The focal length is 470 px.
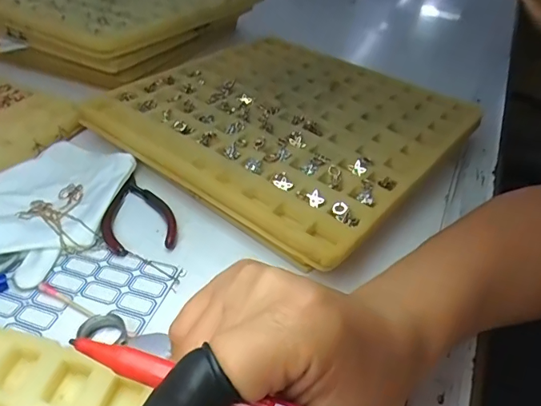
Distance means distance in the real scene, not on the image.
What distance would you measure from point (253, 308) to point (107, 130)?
0.871ft

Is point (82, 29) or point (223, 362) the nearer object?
point (223, 362)

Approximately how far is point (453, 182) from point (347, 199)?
128mm

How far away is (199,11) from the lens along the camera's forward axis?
19.65 inches

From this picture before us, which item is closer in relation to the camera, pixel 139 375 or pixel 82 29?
pixel 139 375

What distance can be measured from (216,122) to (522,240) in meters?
0.24

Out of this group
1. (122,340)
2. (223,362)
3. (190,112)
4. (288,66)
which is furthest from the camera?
(288,66)

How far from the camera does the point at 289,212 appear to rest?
30.5 centimetres

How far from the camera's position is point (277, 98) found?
0.42 metres

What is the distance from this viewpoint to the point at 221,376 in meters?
0.13

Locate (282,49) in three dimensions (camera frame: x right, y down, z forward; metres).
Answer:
(0.013, -0.166, 0.506)

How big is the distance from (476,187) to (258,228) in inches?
8.19

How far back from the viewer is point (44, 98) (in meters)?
0.42

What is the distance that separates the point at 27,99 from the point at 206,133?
190mm

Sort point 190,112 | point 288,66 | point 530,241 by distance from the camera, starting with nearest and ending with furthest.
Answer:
point 530,241 < point 190,112 < point 288,66

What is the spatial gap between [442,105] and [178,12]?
0.930ft

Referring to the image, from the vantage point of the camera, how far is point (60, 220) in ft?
1.02

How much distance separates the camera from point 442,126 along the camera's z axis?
0.39 meters

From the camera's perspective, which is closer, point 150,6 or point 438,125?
point 438,125

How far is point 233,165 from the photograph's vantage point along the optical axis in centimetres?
33.3

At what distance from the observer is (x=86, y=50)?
0.42m

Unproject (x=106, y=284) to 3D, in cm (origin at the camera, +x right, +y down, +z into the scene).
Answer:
(-10.0, 4.9, 28.5)

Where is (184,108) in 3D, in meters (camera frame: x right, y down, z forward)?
(-0.073, -0.080, 0.395)
